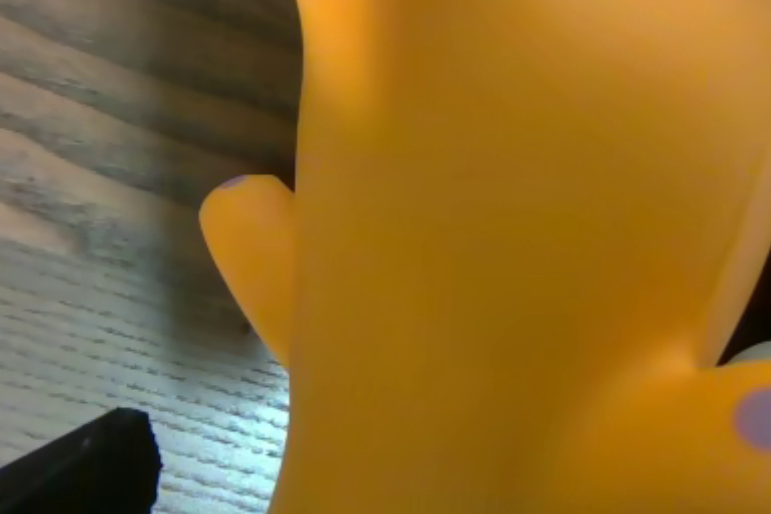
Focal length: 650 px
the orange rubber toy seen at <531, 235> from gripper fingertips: 39 mm
